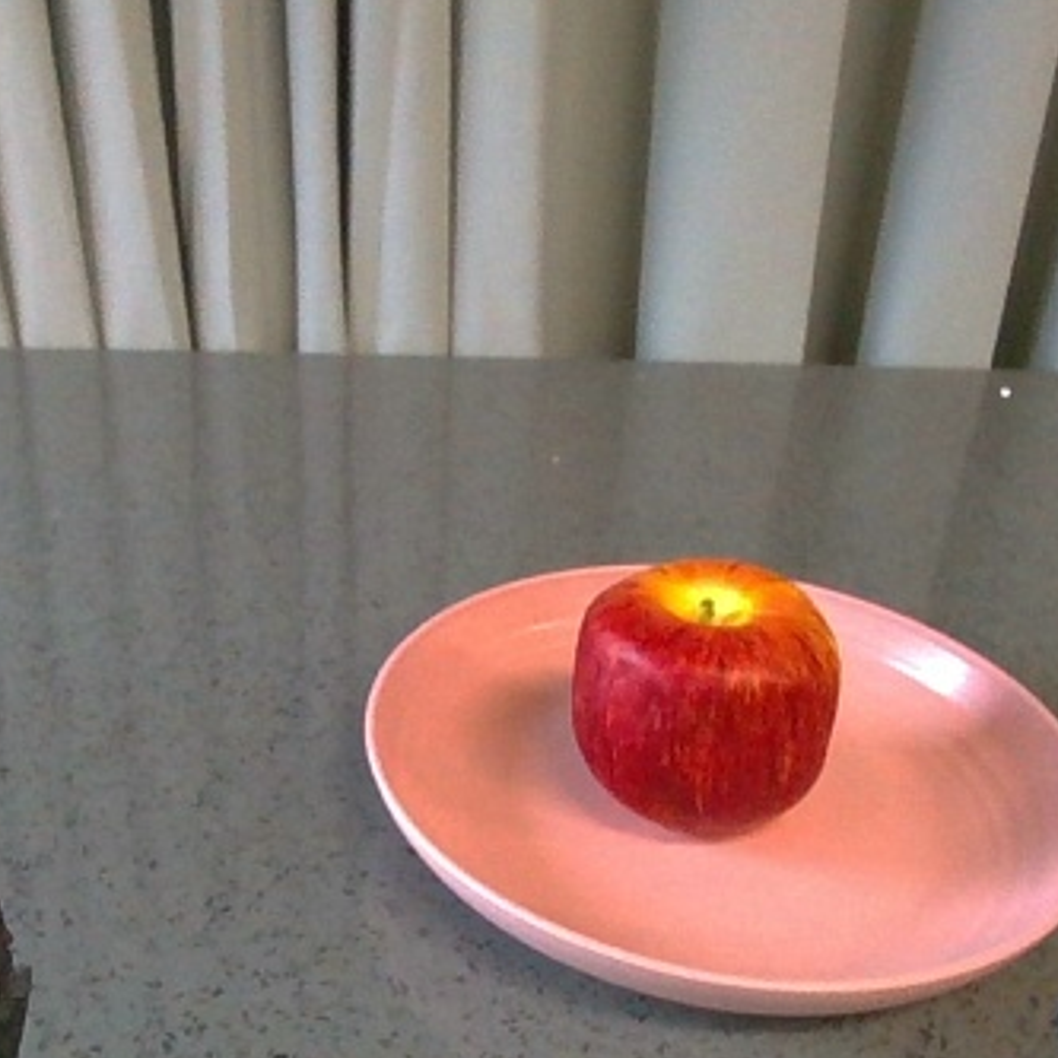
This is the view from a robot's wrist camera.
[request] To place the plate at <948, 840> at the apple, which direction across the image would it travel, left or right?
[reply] left
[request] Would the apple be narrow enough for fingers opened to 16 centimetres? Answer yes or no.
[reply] yes
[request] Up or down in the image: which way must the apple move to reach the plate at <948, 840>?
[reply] down
